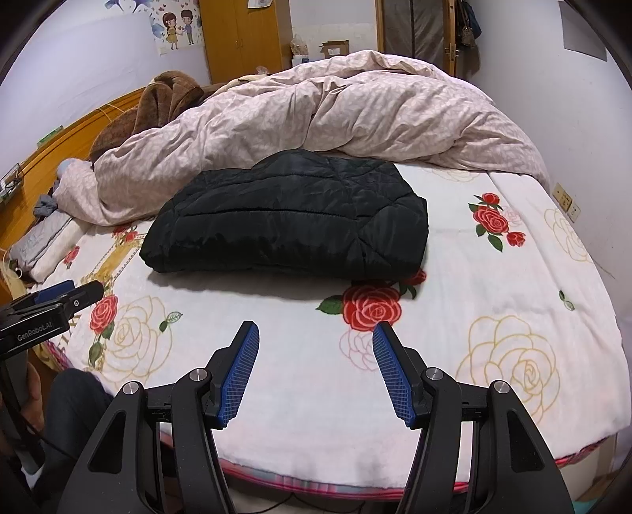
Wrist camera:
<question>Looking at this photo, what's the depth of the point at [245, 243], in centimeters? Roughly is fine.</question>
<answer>32 cm</answer>
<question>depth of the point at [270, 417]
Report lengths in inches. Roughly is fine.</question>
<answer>10 in</answer>
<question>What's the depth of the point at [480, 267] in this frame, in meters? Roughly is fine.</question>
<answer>0.35 m</answer>
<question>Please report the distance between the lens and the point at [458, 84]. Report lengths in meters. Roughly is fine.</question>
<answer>0.61 m</answer>
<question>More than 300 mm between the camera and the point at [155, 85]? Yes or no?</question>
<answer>yes</answer>
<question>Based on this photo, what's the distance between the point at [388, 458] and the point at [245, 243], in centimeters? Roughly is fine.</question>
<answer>33 cm</answer>
